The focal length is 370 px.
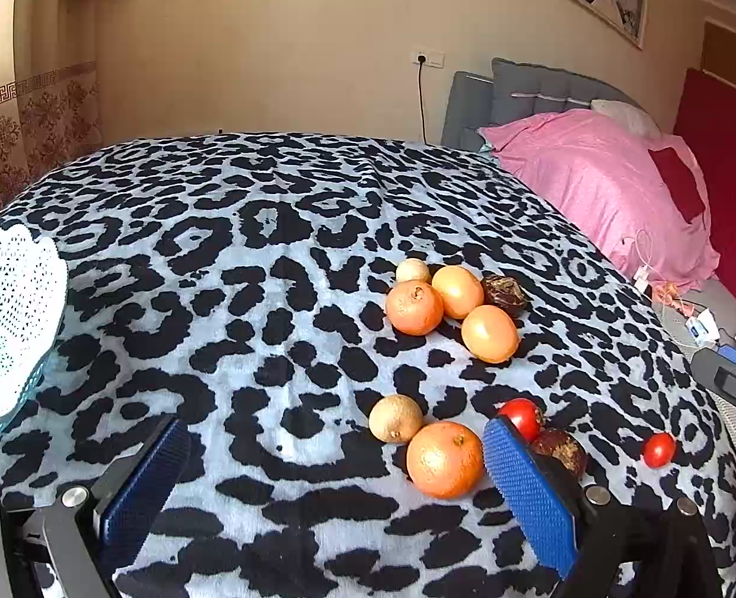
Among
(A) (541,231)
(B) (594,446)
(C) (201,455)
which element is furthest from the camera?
(A) (541,231)

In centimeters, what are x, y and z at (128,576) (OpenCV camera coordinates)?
(-9.9, 11.8, 9.6)

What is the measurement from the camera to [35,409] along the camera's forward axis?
0.141 m

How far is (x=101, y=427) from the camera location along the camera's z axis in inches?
5.90

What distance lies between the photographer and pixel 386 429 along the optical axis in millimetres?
178

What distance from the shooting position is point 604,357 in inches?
10.84

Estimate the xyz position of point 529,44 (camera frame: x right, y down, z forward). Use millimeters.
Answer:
(946, -1432, 1540)

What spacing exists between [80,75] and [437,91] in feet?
5.500

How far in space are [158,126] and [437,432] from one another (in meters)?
1.730

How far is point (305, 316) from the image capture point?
0.247m

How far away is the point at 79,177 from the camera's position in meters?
0.342

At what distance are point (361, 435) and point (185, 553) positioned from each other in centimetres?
10.9

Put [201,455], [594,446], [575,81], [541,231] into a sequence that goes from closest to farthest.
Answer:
[201,455] < [594,446] < [541,231] < [575,81]

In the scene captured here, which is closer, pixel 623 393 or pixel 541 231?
pixel 623 393

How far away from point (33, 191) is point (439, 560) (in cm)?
54.2

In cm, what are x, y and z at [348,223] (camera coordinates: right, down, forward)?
(-1.8, -7.2, 34.6)

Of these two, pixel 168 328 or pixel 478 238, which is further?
pixel 478 238

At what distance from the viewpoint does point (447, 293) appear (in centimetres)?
26.2

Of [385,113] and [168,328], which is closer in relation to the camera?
[168,328]

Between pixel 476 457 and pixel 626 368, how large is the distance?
217mm

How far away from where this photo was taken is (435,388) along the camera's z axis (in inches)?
8.74

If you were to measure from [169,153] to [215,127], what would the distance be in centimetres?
123.6

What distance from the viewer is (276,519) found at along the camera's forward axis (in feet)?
0.458
